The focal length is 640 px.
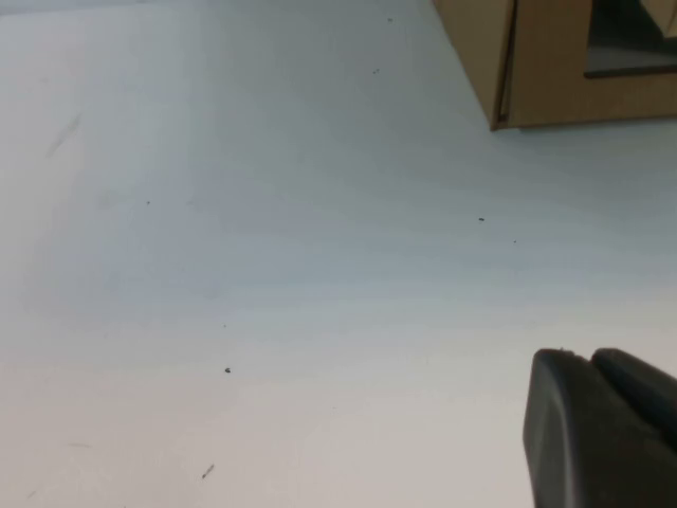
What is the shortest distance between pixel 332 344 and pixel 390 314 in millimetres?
33

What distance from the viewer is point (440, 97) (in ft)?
1.580

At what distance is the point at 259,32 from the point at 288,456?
0.457 meters

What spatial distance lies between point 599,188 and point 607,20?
120 mm

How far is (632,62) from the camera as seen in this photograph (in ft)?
1.322

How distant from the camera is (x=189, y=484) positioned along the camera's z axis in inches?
9.76

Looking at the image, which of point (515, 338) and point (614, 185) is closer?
point (515, 338)

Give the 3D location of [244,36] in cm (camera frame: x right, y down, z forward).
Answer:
(-8.1, -20.9, 59.7)

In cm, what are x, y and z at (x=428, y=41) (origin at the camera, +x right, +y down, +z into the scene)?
(8.5, -19.3, 56.3)

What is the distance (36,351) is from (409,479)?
185 millimetres

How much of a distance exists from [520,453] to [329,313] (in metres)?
0.109

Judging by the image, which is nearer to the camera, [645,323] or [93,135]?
[645,323]

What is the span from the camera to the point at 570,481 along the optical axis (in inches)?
3.05

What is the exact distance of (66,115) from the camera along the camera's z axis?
493mm

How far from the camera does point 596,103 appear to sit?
1.359 feet

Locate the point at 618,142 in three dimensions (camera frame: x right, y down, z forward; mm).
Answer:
(185, -78, 419)

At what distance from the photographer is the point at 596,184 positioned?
38.4cm

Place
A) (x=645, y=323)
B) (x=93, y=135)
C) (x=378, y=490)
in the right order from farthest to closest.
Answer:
(x=93, y=135) > (x=645, y=323) > (x=378, y=490)

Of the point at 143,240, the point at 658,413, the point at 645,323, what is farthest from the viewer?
the point at 143,240

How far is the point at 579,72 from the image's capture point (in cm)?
40.0

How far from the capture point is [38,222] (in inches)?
15.22

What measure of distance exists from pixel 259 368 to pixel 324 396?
0.111 ft

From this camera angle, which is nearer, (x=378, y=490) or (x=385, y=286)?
(x=378, y=490)
